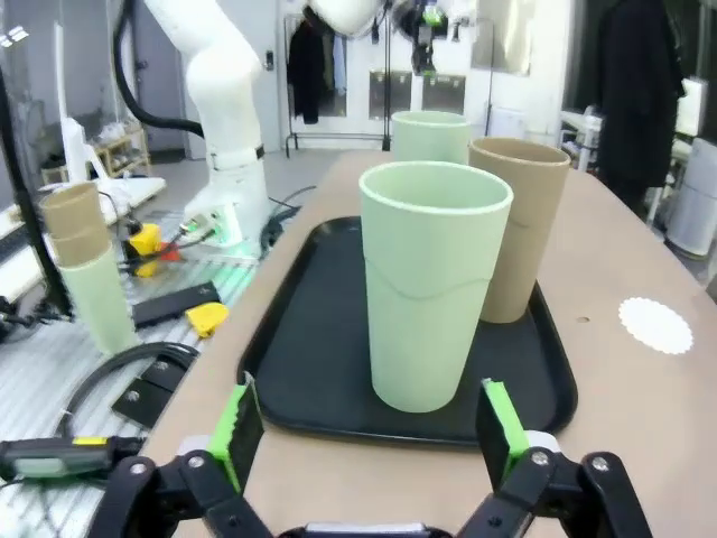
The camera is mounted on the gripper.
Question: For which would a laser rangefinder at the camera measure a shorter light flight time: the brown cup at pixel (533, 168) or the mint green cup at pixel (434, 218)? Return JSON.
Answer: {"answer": "the mint green cup"}

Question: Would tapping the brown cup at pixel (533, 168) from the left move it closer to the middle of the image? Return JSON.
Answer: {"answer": "no"}

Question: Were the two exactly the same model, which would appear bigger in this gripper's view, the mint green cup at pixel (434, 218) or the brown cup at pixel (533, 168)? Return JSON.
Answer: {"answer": "the mint green cup"}

